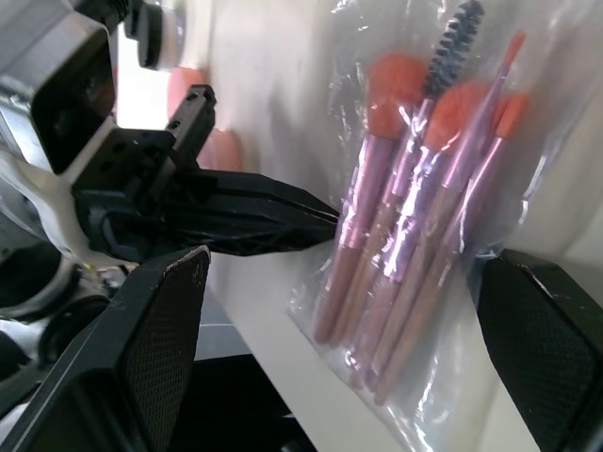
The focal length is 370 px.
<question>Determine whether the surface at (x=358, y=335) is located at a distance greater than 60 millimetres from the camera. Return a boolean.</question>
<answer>True</answer>
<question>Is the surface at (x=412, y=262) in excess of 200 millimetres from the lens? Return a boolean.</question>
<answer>False</answer>
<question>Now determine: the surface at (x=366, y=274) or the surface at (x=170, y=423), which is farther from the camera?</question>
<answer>The surface at (x=366, y=274)</answer>
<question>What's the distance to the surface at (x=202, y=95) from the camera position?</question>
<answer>173 millimetres</answer>
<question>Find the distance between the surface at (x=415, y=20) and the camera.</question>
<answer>109 millimetres</answer>
